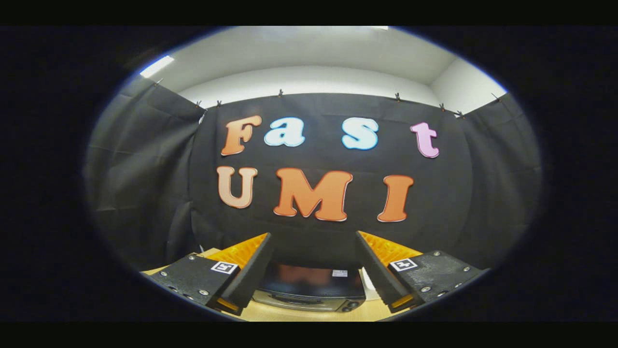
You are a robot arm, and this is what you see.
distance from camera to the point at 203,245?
95.5cm
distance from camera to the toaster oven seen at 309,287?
52.5cm
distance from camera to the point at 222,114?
108.7cm
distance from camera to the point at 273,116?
101.3cm
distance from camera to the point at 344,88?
133.6cm
